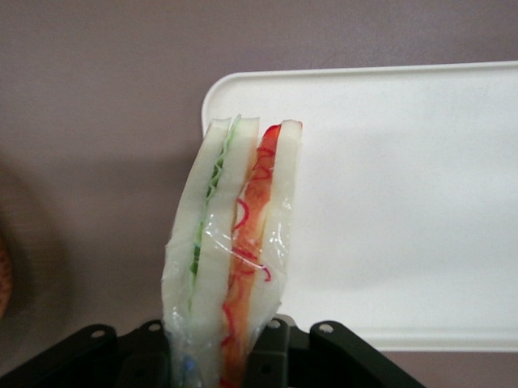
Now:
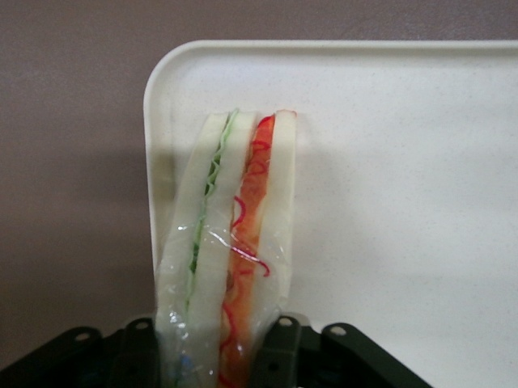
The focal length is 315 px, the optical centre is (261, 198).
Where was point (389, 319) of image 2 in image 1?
[367, 243]
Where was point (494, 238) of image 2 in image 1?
[426, 184]
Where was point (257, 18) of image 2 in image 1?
[270, 55]
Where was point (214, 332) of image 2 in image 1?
moved
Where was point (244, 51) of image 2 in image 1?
[263, 76]
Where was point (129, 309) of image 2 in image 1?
hidden
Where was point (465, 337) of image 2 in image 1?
[414, 249]
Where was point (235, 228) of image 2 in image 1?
moved
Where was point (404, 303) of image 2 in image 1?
[375, 231]
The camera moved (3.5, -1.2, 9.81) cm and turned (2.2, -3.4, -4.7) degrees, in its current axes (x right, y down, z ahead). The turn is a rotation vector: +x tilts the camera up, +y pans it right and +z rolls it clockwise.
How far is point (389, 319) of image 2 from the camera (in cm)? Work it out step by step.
Match in image 1: (367, 243)
Lens distortion: small
Without the rotation = (367, 243) rotated by (-2.2, 3.4, 4.7) degrees = (384, 266)
Parallax in y = 266 − 319 = -53 px
Pixels from centre = 266 − 198 = 68 px
Depth = (focal length × move down − pixels from centre × move ahead) ÷ parallax = (315 × (-1.2) − 68 × 9.81) ÷ (-53) = (-378 − 667.08) ÷ (-53) = -1045.08 ÷ (-53) = 19.7 cm
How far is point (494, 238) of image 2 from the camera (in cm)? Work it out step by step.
Match in image 1: (426, 184)
Lens distortion: small
Without the rotation = (426, 184) rotated by (-2.2, 3.4, 4.7) degrees = (451, 211)
Parallax in x = 451 − 494 = -43 px
Pixels from centre = 451 − 261 = 190 px
Depth = (focal length × move right − pixels from centre × move ahead) ÷ parallax = (315 × 3.5 − 190 × 9.81) ÷ (-43) = (1102.5 − 1863.9) ÷ (-43) = -761.4 ÷ (-43) = 17.7 cm
